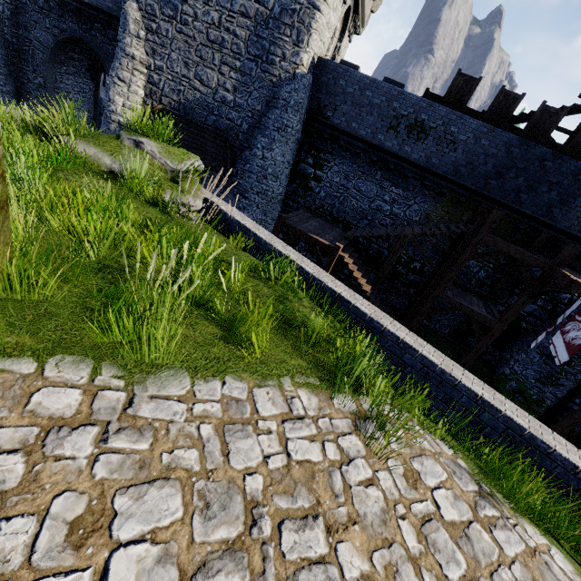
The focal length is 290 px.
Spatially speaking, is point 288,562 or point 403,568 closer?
point 288,562

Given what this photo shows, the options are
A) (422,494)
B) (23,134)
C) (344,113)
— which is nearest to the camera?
(422,494)

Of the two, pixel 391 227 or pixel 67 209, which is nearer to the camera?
pixel 67 209

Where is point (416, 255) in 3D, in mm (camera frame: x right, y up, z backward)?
(7270, 2021, -16797)

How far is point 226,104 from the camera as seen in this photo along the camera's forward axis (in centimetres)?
1530

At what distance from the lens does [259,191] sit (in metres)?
16.1

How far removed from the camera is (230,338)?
11.9 ft

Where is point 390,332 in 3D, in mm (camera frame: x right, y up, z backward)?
(1906, -802, -5520)

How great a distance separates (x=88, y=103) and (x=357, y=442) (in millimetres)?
31355

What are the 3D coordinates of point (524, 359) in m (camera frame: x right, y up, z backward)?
(11.00, -3.27, -13.67)

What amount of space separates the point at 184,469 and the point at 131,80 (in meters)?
19.9

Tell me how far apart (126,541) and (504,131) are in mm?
17907

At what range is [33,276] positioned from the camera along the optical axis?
2852mm

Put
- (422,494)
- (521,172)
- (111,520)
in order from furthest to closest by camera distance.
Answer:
(521,172) > (422,494) > (111,520)

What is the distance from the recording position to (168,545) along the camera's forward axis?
1.85 m

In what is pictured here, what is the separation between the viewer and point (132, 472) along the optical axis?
82.0 inches

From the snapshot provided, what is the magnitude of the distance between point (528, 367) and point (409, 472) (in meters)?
14.3

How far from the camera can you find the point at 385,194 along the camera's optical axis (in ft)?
53.5

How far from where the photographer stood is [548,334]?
14.3 metres

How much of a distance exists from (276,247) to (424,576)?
18.7 feet

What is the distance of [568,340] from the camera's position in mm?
11070

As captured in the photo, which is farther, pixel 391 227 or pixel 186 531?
pixel 391 227

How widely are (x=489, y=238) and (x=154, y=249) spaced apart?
13.0m
